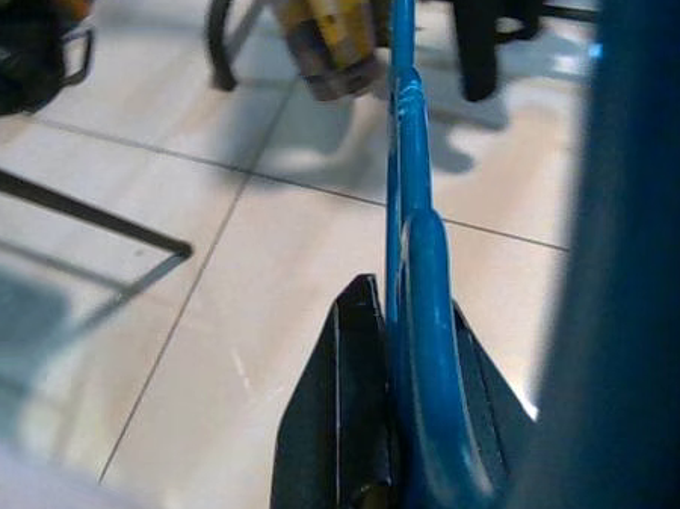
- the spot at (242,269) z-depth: 84.6 cm
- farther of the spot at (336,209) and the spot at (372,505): The spot at (336,209)
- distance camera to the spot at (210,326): 82.2 cm
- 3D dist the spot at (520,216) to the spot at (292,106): 40.0 cm
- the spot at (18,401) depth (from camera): 81.7 cm
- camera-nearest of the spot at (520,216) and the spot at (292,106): The spot at (520,216)
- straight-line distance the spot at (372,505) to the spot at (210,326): 78.0 cm
